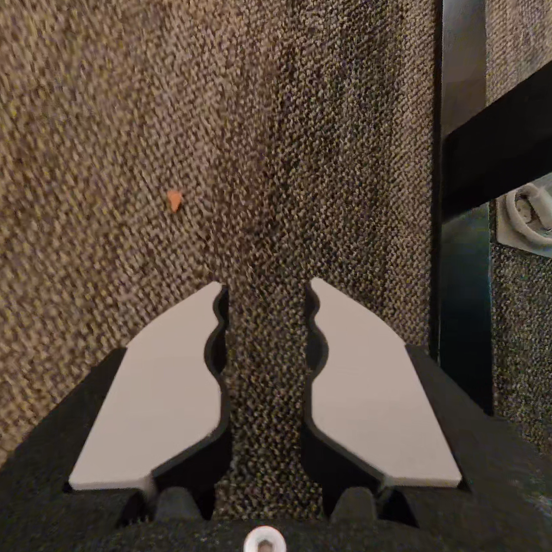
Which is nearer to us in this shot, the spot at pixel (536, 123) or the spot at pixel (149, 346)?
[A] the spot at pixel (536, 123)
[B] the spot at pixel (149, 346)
B
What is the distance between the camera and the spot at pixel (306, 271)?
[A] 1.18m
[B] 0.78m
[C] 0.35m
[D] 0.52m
C
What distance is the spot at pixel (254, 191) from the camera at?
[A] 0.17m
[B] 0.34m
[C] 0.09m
B
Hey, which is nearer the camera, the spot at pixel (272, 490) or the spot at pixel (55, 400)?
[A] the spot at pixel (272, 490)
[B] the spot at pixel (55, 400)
B
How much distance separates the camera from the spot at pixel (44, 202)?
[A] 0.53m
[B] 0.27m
B
